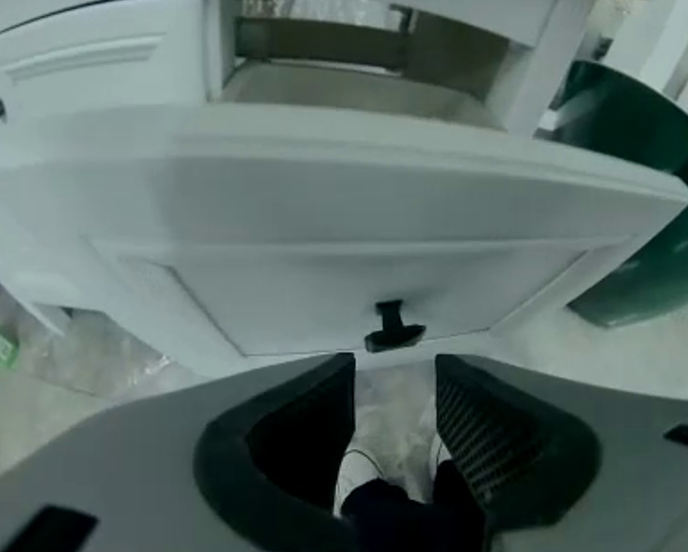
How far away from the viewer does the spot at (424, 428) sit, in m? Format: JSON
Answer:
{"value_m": 0.563}
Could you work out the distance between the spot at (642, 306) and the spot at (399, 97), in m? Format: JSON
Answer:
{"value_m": 0.869}
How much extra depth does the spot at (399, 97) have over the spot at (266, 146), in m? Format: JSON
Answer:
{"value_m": 0.179}
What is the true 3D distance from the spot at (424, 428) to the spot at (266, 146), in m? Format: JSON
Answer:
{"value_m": 0.651}
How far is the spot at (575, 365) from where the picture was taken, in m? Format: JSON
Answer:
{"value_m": 0.647}
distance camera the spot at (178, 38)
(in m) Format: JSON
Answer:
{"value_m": 0.158}
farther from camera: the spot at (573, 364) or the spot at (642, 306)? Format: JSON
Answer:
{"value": "spot at (573, 364)"}
